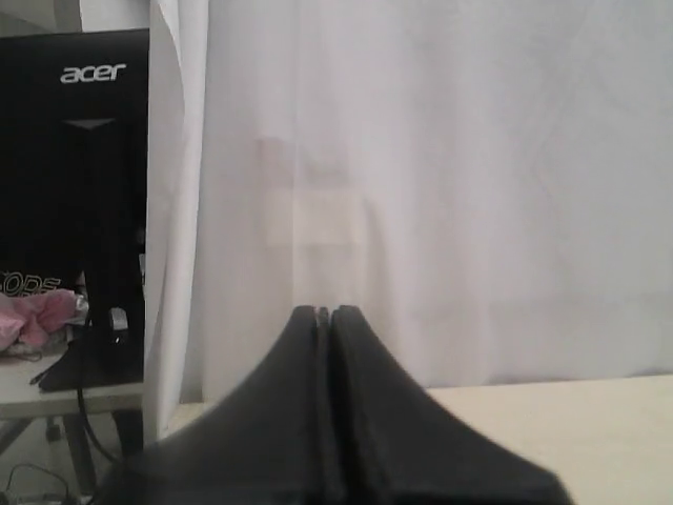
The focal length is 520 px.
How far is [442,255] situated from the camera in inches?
28.08

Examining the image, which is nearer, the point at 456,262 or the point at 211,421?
the point at 211,421

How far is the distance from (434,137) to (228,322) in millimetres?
375

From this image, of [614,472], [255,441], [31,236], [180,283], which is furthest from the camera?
[31,236]

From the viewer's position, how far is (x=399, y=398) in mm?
77

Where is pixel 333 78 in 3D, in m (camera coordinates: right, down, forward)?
(0.000, -0.189, 0.651)

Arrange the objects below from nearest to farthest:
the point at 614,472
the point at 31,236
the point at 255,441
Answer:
the point at 255,441 → the point at 614,472 → the point at 31,236

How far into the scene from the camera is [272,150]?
661 mm

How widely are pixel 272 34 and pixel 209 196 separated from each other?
0.712ft

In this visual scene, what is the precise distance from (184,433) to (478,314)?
0.707 metres

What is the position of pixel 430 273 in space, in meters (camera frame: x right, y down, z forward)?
(0.134, 0.061, 0.715)

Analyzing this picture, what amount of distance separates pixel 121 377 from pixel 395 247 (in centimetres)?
52.7

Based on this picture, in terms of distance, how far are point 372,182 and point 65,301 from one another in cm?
75.1

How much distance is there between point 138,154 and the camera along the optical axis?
2.611 ft

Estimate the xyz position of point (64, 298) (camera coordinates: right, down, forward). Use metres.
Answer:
(-0.554, 0.143, 1.075)

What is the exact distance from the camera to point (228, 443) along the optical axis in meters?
0.061

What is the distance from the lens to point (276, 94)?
648mm

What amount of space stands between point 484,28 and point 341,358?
0.670 metres

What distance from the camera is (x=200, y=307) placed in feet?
2.322

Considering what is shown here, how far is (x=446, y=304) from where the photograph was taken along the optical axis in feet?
2.374

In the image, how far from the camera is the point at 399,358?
2.394 feet

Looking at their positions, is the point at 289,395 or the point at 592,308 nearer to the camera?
the point at 289,395

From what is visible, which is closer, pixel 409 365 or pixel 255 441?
pixel 255 441
